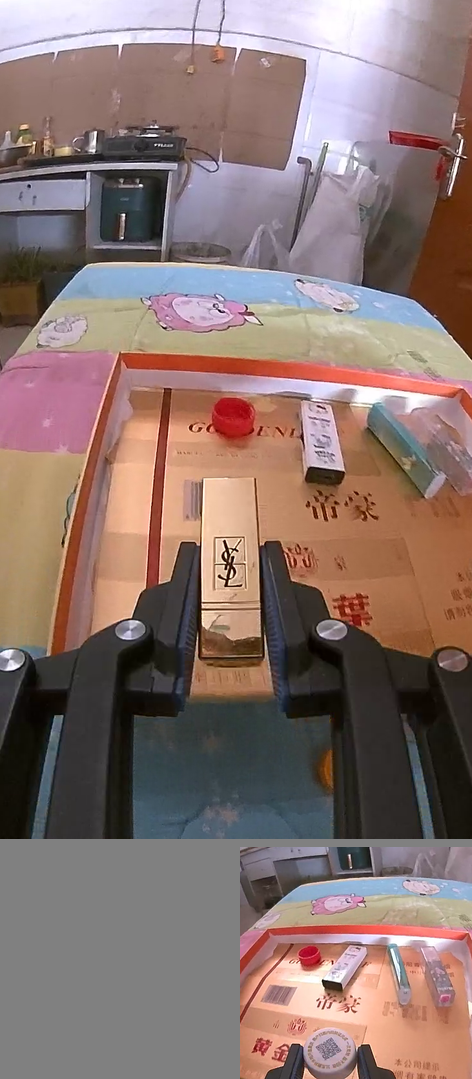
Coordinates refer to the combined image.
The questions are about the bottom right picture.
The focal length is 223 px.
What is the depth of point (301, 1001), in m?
0.250
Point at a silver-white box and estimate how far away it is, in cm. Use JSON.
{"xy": [345, 967], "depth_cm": 25.9}
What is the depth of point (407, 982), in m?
0.211
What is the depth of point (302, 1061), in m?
0.110
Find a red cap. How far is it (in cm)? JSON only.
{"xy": [309, 955], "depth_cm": 30.8}
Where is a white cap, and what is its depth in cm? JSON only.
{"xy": [330, 1058], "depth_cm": 11.4}
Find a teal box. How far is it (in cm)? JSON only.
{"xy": [398, 971], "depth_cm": 22.4}
